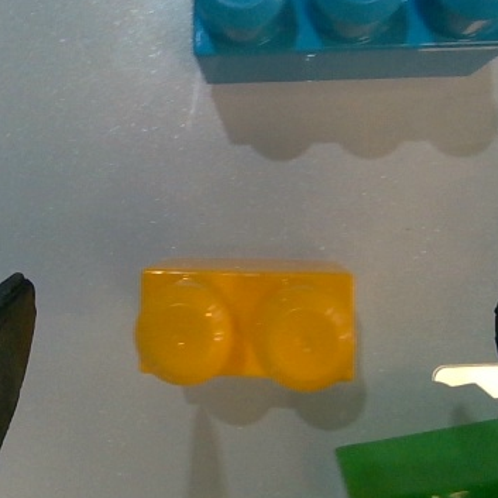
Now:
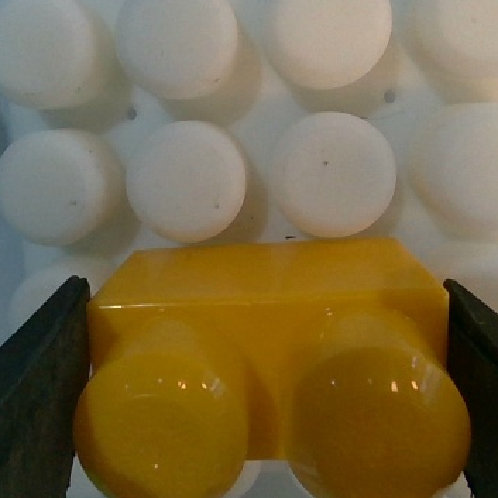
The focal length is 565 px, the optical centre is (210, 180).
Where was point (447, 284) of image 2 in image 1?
on the gripper
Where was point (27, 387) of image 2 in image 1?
on the gripper
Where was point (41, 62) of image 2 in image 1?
out of view
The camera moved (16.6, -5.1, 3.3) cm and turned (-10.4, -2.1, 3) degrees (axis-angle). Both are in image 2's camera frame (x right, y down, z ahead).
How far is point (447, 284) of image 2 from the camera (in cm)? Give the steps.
Same point in image 1: it moves with the camera, so can't triangulate
Depth by eye: about 9.9 cm
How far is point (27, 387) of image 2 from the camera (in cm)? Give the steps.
Same point in image 1: it moves with the camera, so can't triangulate
Depth by eye: about 7.1 cm
